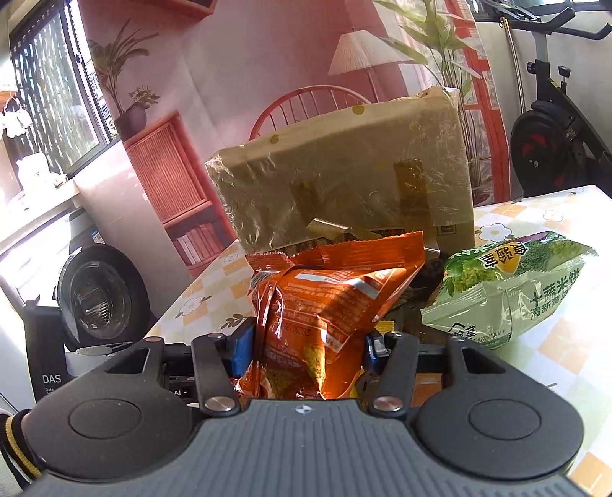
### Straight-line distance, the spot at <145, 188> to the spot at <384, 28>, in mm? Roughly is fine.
869

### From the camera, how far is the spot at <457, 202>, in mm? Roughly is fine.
250

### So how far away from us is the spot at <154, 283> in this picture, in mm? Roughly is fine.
1263

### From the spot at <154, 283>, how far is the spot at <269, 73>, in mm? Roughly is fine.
1085

